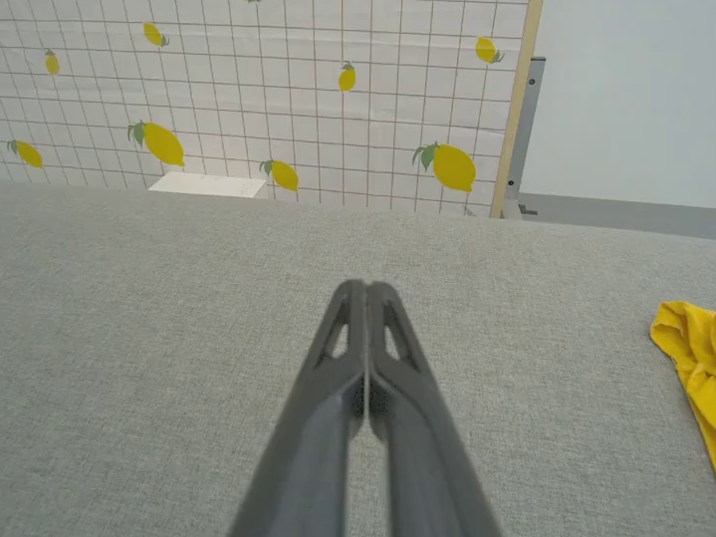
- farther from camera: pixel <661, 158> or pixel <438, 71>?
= pixel <661, 158>
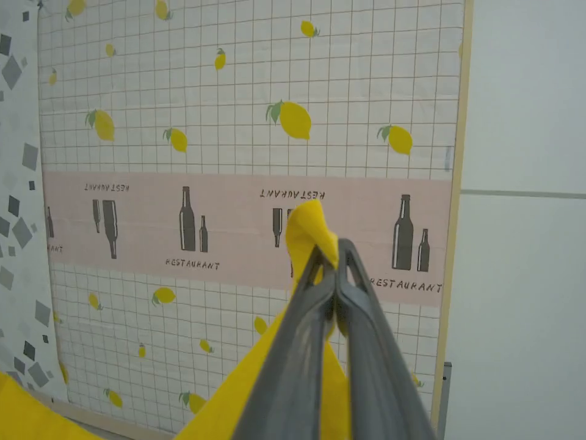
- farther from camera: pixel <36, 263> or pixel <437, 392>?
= pixel <36, 263>
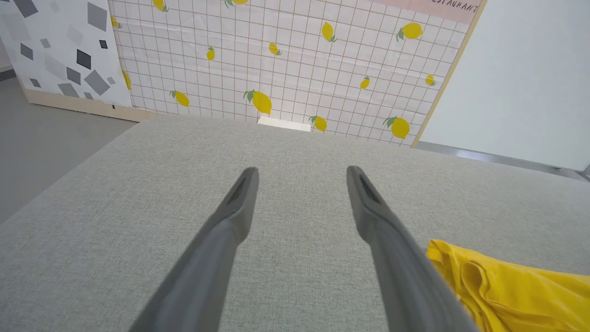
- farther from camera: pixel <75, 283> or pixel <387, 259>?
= pixel <75, 283>
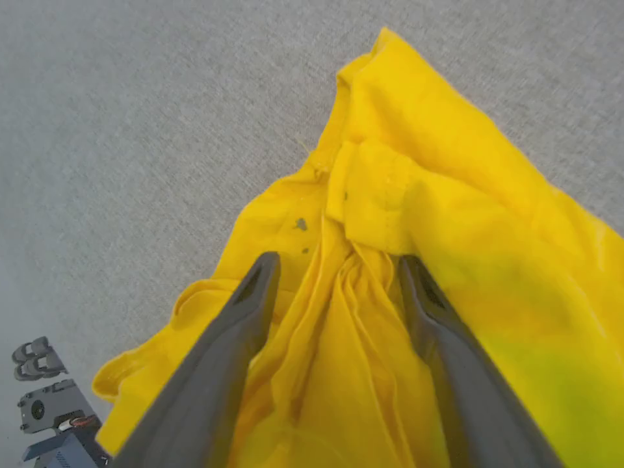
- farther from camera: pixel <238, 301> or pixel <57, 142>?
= pixel <57, 142>
